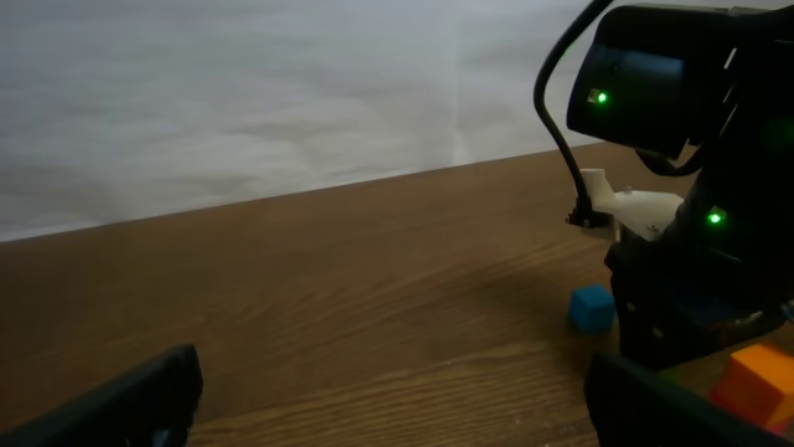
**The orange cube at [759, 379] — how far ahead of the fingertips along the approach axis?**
101 mm forward.

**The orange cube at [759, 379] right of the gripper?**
yes

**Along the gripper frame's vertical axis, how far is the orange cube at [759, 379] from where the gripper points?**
Approximately 100 mm down.

